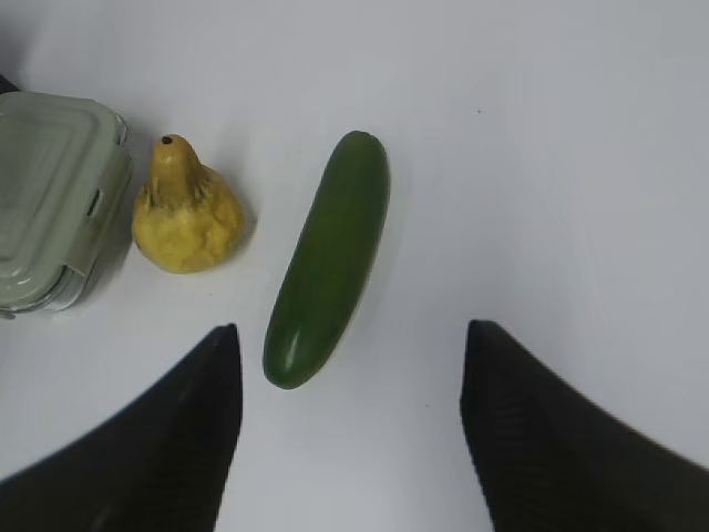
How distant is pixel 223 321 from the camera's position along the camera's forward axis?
353 mm

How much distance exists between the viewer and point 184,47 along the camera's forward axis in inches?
17.57

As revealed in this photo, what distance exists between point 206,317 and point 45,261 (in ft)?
0.320

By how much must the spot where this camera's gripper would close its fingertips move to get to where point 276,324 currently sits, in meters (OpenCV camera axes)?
(-0.046, 0.021, 0.198)

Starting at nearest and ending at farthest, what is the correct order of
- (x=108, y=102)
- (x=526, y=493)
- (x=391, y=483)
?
(x=526, y=493), (x=391, y=483), (x=108, y=102)

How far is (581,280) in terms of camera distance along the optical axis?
1.135 feet

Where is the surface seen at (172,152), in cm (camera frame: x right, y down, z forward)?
(-10.3, -5.2, 30.4)

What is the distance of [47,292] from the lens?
0.314 m

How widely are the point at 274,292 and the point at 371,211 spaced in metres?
0.084

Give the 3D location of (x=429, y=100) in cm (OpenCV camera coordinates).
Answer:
(5.5, -11.0, 41.3)

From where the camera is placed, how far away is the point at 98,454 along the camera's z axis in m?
0.071

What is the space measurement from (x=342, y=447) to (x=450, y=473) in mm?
62

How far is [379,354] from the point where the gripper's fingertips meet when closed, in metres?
0.220

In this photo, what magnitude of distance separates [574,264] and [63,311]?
1.101 ft

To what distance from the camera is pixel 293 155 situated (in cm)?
40.0

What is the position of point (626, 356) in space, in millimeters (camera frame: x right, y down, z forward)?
(160, 66, 325)

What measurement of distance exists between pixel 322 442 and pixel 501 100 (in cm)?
27.3

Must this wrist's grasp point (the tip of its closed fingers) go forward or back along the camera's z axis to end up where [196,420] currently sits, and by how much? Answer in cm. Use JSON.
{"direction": "back", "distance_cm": 3.2}

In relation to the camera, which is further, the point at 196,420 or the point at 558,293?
the point at 558,293

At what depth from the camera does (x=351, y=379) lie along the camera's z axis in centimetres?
33.2

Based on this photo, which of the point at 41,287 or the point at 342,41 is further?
the point at 342,41

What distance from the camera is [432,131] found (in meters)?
0.401

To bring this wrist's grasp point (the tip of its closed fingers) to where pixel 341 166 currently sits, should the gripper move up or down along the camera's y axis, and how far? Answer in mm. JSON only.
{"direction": "up", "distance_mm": 77}

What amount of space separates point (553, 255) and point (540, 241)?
13mm

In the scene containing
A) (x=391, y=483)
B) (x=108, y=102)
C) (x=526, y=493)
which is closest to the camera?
(x=526, y=493)

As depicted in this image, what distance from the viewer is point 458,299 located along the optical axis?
0.347 meters
